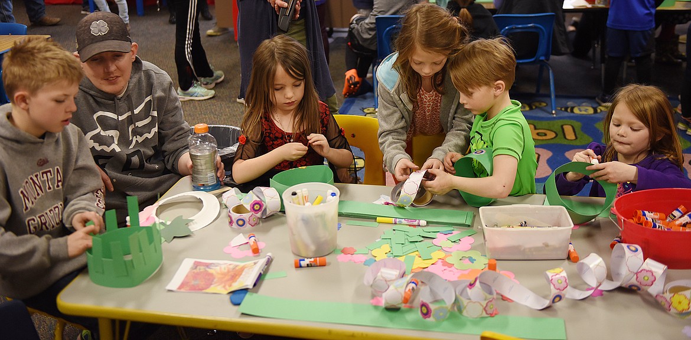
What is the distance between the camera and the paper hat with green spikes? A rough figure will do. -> From the viewpoint of this photo, the paper hat with green spikes is 219 centimeters away.
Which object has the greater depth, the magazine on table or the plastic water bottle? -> For the magazine on table versus the plastic water bottle, the deeper object is the plastic water bottle.
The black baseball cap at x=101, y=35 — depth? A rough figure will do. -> Looking through the camera, the black baseball cap at x=101, y=35 is about 264 centimeters away.
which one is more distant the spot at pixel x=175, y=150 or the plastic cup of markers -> Of the spot at pixel x=175, y=150 and the plastic cup of markers, the more remote from the camera is the spot at pixel x=175, y=150.
